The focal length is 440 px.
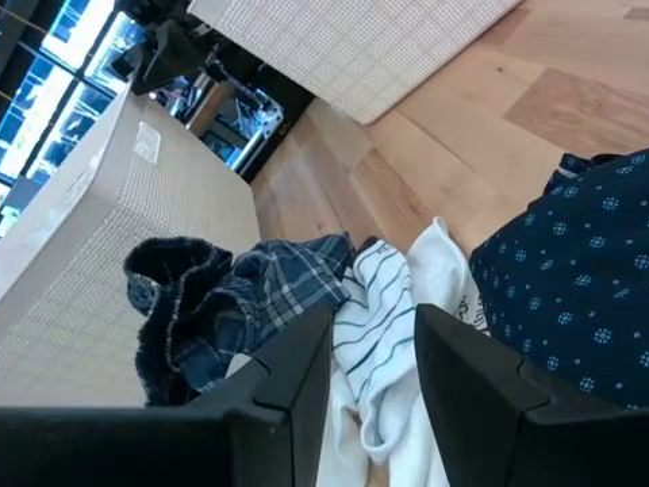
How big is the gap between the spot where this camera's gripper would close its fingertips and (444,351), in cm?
2.9

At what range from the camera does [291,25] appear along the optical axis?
1.325ft

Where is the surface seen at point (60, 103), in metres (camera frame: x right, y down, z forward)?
(-2.278, -1.205, 3.812)

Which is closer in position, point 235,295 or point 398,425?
point 398,425

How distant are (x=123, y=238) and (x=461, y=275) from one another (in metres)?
0.290

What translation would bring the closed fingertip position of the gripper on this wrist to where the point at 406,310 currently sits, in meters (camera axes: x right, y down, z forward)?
(0.041, 0.024, 0.180)

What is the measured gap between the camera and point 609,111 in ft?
0.841

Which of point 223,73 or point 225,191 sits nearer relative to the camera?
point 225,191

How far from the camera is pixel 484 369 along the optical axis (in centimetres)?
6.9

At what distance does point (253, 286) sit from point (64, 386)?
30.5cm

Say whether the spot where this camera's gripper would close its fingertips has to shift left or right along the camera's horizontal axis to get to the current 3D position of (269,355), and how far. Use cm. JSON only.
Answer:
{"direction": "left", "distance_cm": 2.2}

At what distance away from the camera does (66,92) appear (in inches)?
149.52

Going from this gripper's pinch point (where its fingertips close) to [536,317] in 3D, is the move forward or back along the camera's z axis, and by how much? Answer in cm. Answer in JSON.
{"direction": "forward", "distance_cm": 4.8}

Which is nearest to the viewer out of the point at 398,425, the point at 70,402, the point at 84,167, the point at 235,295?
the point at 398,425

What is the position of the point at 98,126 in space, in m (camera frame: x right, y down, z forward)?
(-0.311, -0.160, 0.607)

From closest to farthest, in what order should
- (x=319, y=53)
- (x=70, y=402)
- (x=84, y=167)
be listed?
(x=319, y=53) < (x=70, y=402) < (x=84, y=167)

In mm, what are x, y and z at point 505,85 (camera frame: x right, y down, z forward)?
(144, -126, 347)

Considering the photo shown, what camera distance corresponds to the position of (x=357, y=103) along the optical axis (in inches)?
18.81

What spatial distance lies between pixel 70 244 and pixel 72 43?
163.94 inches

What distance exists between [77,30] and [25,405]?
4.111 meters

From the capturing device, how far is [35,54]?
365.2 centimetres

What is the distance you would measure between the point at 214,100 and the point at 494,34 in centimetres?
175.4

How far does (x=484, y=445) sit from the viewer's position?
6.7cm

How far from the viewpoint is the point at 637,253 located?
0.464 ft

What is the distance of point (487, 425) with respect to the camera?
0.065m

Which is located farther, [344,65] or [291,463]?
[344,65]
